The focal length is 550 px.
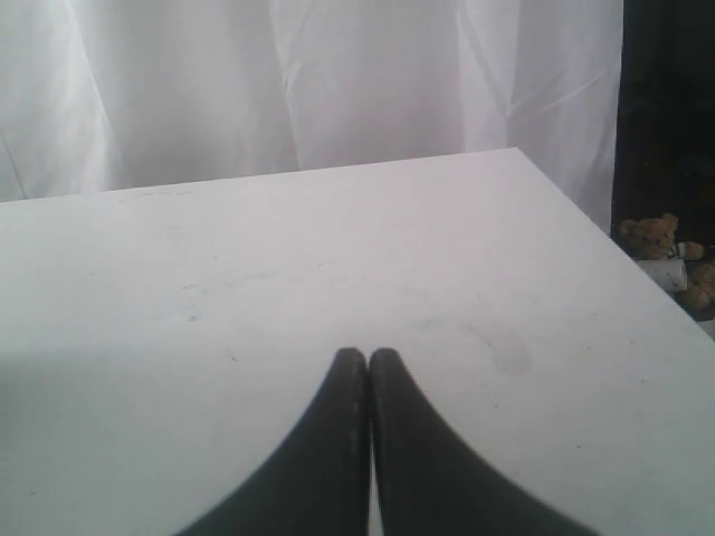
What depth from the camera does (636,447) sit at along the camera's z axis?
0.32m

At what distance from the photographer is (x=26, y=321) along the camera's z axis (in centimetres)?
48.1

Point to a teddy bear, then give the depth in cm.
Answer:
[654,237], 169.3 cm

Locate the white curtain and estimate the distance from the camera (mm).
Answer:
(335,79), 754 mm

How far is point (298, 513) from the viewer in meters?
0.06

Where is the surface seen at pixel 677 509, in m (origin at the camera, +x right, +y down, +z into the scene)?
(0.166, 0.137, 0.286)

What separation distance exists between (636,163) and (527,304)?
2177 millimetres

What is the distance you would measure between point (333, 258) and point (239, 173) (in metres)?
0.33

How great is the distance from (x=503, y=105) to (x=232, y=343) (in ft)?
1.78

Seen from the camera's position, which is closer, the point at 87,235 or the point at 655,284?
the point at 655,284

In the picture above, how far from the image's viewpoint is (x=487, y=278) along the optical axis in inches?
19.03

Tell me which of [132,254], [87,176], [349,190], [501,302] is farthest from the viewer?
[87,176]

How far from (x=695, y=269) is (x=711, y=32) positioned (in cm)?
101.8

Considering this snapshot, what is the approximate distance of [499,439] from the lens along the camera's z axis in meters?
0.33

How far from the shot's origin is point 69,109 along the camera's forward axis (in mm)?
752

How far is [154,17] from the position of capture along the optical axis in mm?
693

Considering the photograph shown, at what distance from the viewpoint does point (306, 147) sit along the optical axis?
2.612 feet

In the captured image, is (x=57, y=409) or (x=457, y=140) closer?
(x=57, y=409)

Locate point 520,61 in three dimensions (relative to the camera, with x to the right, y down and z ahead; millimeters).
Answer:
(224, -250, 758)
